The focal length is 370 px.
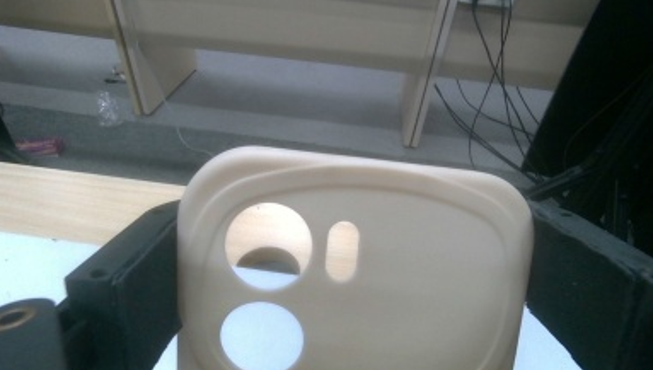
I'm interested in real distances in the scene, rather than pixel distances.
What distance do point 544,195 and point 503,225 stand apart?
1.228 meters

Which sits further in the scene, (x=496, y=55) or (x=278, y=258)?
(x=496, y=55)

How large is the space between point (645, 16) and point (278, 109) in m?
1.332

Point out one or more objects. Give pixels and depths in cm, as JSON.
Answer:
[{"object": "cream-coloured soft phone case", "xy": [362, 300], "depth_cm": 8.2}]

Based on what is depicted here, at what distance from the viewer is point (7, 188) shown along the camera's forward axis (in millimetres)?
328

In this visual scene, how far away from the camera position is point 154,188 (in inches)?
13.32

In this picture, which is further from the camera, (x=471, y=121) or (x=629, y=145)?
(x=471, y=121)

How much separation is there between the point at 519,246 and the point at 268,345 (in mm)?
170

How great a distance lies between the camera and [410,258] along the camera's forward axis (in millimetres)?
80

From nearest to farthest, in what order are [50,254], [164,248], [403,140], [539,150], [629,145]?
[164,248], [50,254], [629,145], [539,150], [403,140]

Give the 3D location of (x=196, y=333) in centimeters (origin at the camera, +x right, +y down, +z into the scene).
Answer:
(-2.9, 3.4, 8.3)

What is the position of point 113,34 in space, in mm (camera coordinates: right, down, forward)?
(-824, -580, 1424)

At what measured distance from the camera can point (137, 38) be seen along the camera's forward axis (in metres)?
1.431

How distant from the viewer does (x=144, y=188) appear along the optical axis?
1.108ft

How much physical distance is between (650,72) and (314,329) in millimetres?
1165

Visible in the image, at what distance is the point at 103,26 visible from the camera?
4.616 feet

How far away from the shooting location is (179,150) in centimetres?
146.9

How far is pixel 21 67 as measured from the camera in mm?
1928
